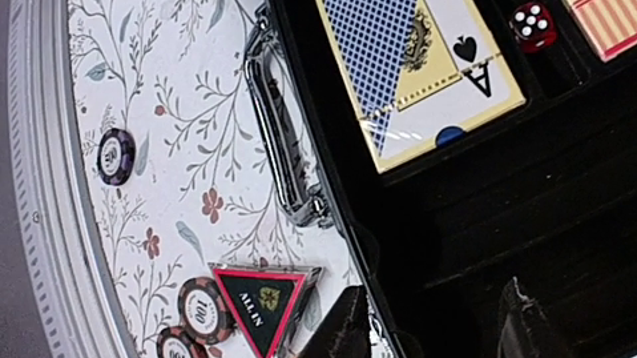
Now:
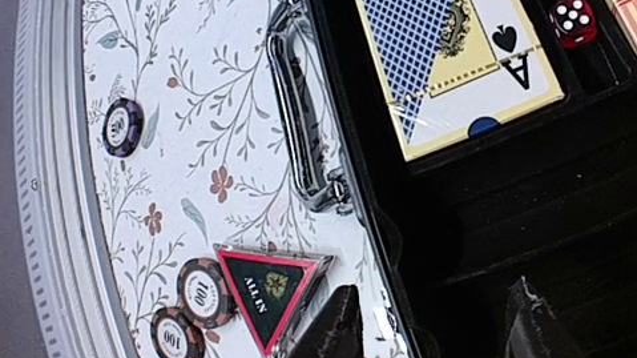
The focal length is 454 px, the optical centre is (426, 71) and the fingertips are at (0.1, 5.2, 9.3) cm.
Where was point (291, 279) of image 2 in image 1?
[282, 292]
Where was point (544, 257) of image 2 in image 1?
[518, 257]
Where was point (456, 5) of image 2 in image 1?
[417, 20]
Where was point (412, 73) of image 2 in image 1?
[380, 89]
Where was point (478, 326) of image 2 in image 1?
[460, 327]
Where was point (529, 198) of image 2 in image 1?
[502, 201]
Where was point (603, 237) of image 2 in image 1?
[575, 234]
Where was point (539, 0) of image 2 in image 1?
[498, 8]
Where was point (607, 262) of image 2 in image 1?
[582, 258]
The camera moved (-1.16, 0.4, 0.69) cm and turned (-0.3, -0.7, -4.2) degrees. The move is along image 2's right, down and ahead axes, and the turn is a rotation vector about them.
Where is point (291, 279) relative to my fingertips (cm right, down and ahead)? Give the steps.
In image 1: (282, 292)
Lens distortion: too large to triangulate
Depth ≈ 18.7 cm
Right of the camera ≈ -6.2 cm
Down from the camera ≈ 9.5 cm
From the fingertips = (right, down, depth) - fingertips = (-6.2, 9.5, 18.7) - (0.1, 5.2, 9.3) = (-6.3, 4.3, 9.4) cm
Would closing now pinch that exact spot? no
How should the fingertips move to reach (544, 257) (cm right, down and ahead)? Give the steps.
In image 1: (518, 257)
Lens distortion: too large to triangulate
Depth ≈ 15.2 cm
Right of the camera ≈ 4.3 cm
Down from the camera ≈ 6.7 cm
From the fingertips = (right, down, depth) - fingertips = (4.3, 6.7, 15.2) - (0.1, 5.2, 9.3) = (4.2, 1.5, 5.9) cm
Would closing now pinch that exact spot? no
